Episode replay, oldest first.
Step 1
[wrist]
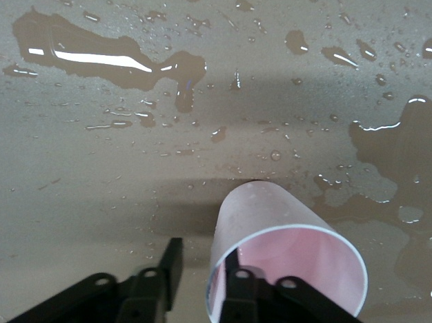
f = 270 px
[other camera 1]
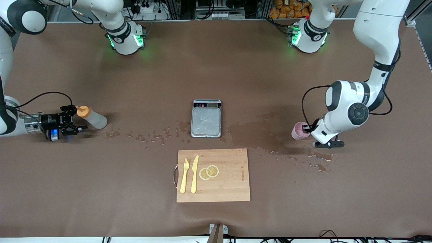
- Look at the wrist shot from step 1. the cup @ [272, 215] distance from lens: 5.0in
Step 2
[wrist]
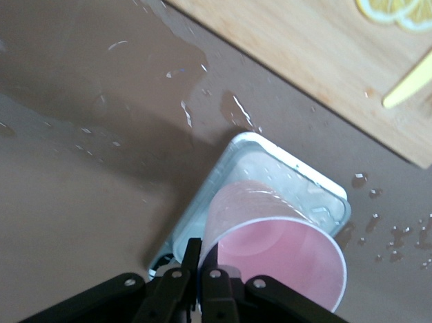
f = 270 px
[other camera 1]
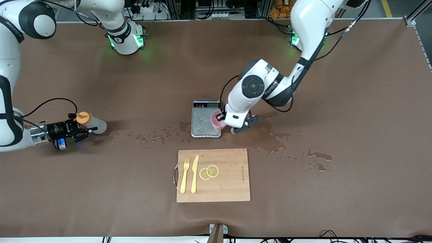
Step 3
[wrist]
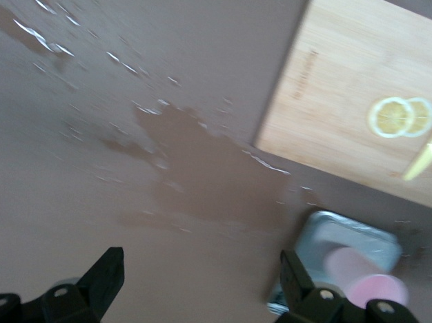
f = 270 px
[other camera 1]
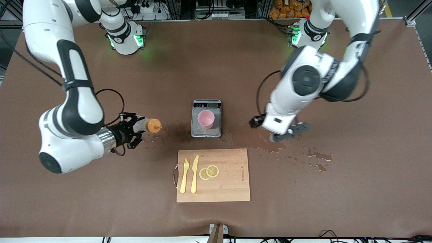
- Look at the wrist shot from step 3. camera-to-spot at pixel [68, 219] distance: 17.1in
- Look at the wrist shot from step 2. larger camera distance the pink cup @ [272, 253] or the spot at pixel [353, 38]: the spot at pixel [353, 38]
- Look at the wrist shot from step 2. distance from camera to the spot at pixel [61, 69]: 9.2in
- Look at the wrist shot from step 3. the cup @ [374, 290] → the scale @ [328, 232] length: 3.7in
